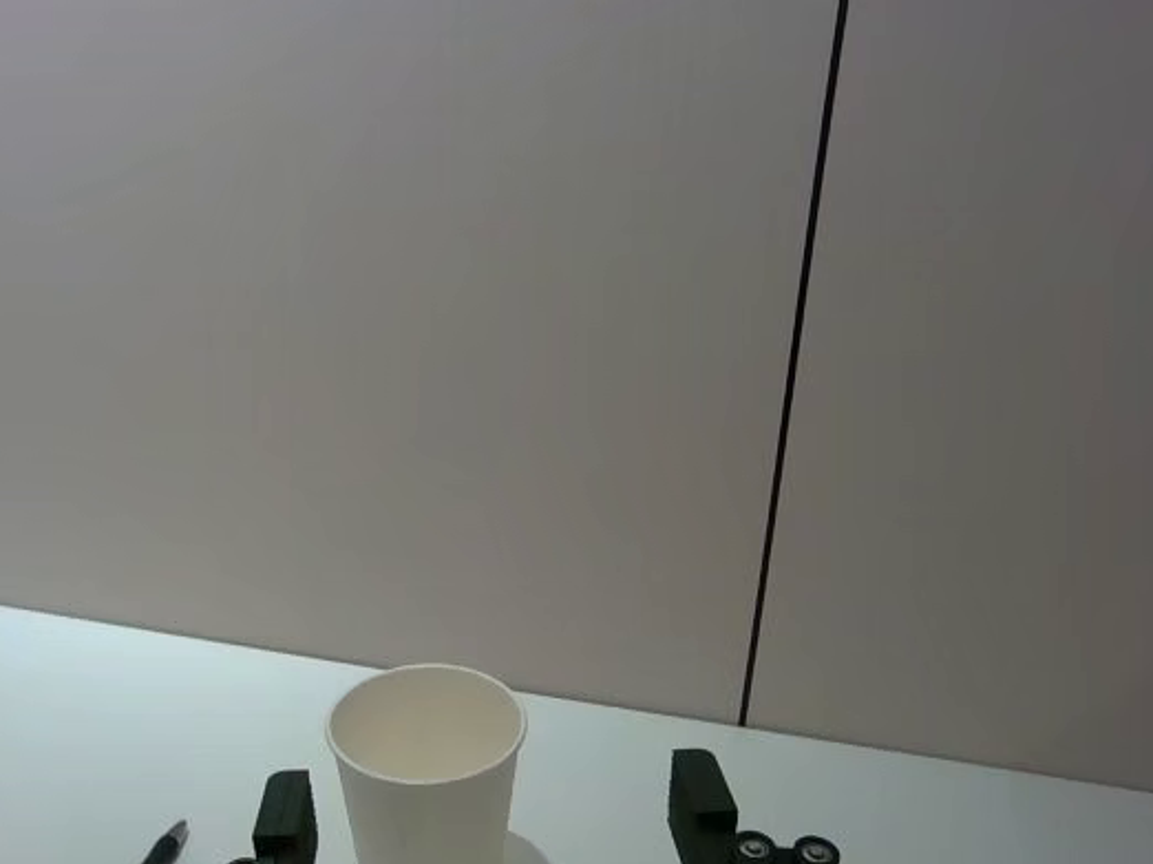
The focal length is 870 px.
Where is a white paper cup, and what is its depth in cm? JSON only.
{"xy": [425, 739], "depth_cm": 43.8}
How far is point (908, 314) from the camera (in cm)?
44.0
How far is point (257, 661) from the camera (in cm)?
63.3
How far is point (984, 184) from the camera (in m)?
0.408
